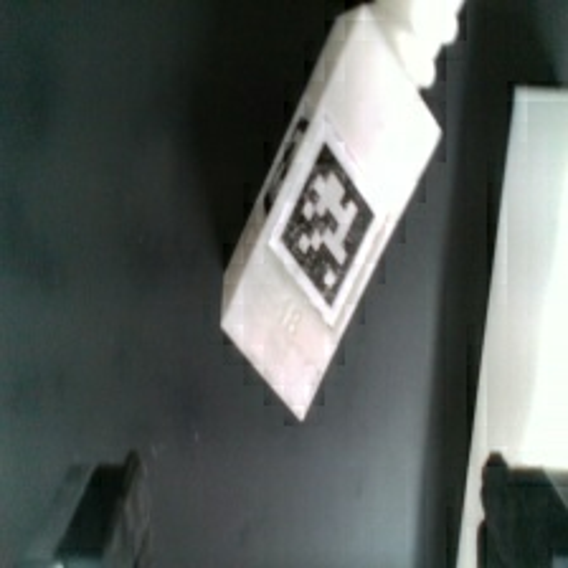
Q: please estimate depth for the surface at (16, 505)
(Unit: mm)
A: 147 mm.
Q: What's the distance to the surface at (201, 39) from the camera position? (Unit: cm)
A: 13.0 cm.
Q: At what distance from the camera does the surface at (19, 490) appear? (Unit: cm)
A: 14.7 cm.
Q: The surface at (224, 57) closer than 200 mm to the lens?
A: Yes.
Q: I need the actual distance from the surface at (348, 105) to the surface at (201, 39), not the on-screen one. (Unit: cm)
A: 5.2 cm.
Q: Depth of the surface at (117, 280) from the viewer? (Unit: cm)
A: 13.9 cm.
